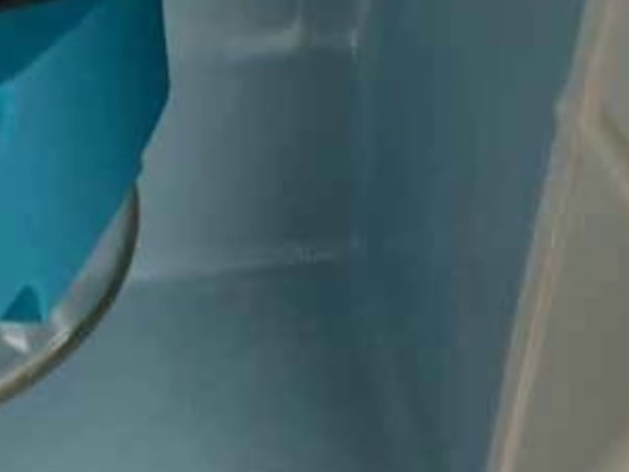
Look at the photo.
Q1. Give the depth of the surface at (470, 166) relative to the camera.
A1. It's roughly 0.198 meters from the lens.

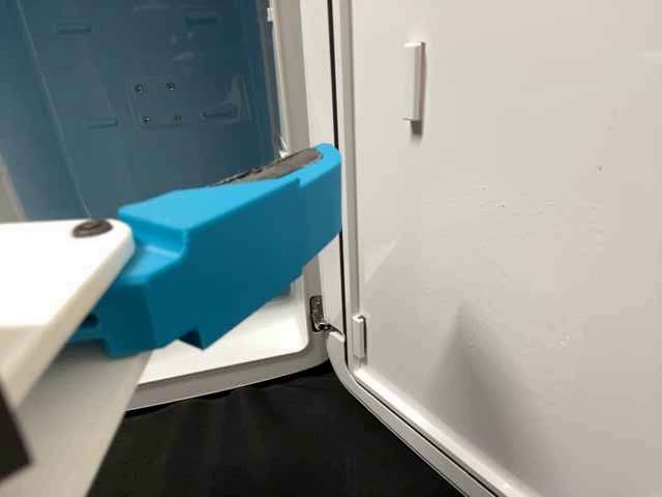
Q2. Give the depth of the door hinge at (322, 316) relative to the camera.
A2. It's roughly 0.359 meters from the lens.

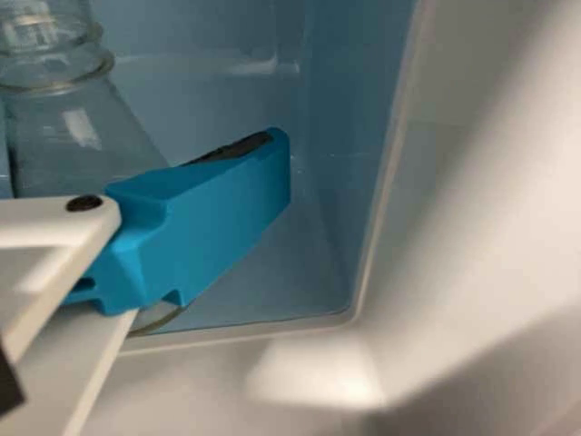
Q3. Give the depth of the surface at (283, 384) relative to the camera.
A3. It's roughly 0.167 meters from the lens.

